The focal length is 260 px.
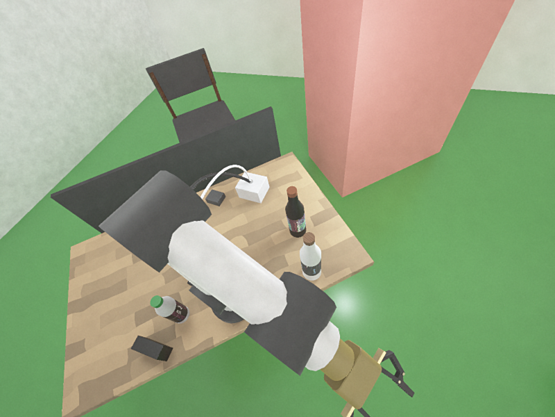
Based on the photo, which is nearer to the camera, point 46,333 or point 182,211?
point 182,211

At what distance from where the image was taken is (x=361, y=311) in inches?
58.57

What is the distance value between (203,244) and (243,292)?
87 millimetres

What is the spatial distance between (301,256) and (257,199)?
1.204 feet

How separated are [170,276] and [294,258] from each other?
434mm

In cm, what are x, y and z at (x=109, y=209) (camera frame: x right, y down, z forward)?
(-79.2, 0.5, 122.3)

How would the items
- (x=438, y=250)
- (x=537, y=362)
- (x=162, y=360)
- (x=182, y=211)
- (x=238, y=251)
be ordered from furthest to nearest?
1. (x=438, y=250)
2. (x=537, y=362)
3. (x=162, y=360)
4. (x=238, y=251)
5. (x=182, y=211)

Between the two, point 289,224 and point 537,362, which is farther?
point 537,362

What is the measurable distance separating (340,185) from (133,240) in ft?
5.589

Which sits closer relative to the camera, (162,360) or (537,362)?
(162,360)

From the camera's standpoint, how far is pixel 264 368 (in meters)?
1.396

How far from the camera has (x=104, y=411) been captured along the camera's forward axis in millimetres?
1387

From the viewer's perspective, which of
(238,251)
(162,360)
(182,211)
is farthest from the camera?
(162,360)

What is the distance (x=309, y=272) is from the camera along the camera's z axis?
761 millimetres

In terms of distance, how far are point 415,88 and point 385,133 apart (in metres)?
0.276

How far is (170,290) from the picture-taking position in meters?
0.867

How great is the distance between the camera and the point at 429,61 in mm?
1315

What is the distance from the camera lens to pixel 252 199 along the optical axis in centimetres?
101.9

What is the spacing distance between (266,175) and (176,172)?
449mm

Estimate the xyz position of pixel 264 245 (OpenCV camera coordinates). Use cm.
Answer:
(-4.5, 13.1, 91.1)

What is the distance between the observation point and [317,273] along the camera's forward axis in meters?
0.781

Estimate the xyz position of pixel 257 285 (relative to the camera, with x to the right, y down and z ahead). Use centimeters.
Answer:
(-2.8, 11.1, 37.1)

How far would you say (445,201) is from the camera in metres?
1.810
